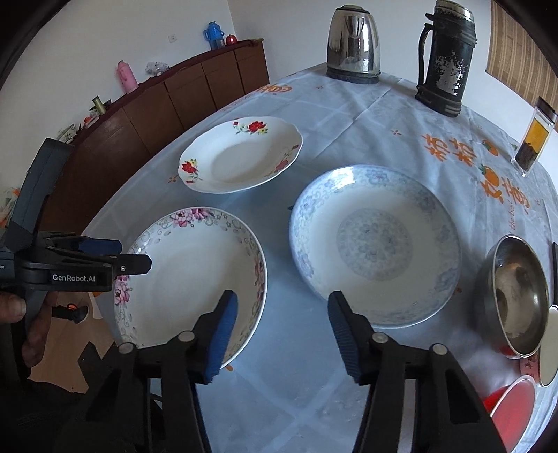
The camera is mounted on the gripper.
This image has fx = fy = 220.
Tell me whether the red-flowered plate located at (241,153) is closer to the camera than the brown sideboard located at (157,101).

yes

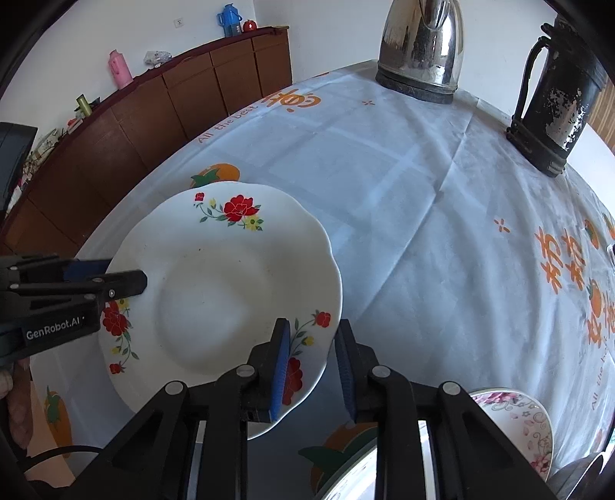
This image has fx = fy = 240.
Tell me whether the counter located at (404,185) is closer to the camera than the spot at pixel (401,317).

no

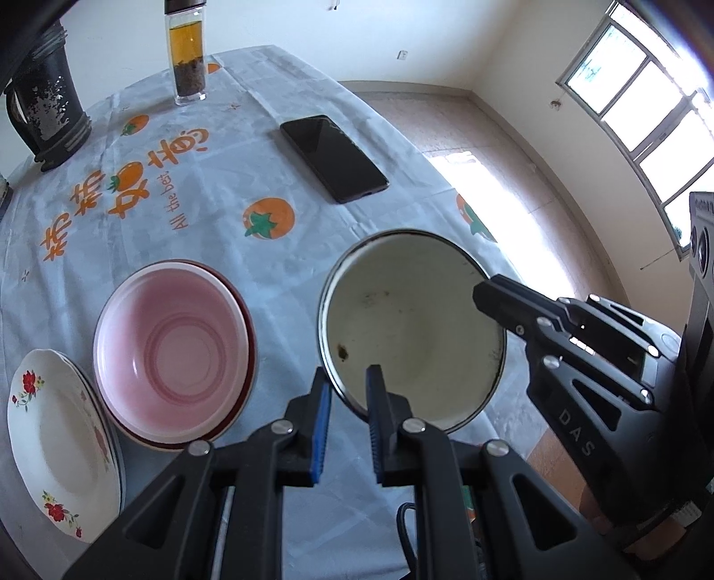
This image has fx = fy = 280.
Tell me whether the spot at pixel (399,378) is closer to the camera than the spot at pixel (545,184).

yes

